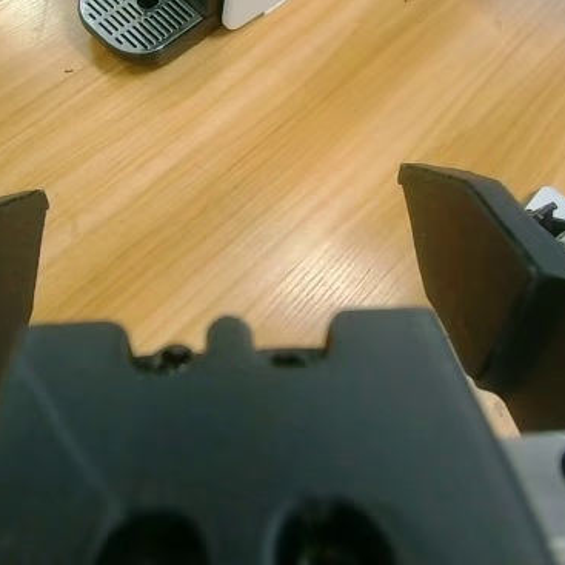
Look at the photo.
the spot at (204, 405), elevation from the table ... 26 cm
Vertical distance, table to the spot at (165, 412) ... 26 cm
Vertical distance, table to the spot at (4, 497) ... 26 cm
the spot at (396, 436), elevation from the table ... 26 cm
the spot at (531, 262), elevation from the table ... 25 cm
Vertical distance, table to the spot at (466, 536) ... 27 cm
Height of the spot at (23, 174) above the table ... 0 cm
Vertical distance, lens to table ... 31 cm
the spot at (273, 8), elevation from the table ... 0 cm
